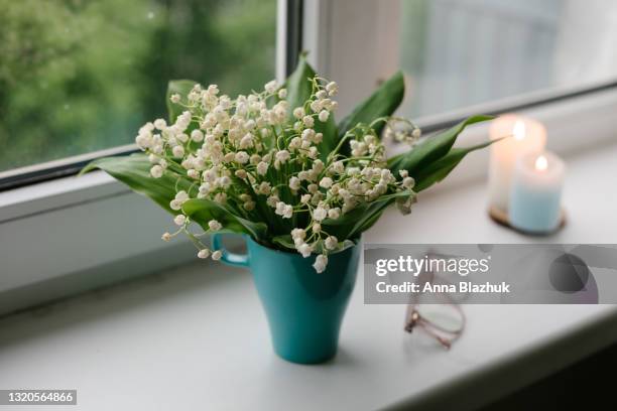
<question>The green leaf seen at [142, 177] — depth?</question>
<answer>roughly 100.6 centimetres</answer>
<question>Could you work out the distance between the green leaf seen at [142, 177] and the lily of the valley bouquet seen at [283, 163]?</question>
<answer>roughly 12.2 centimetres</answer>
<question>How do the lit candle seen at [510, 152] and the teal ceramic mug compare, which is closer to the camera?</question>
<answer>the teal ceramic mug</answer>
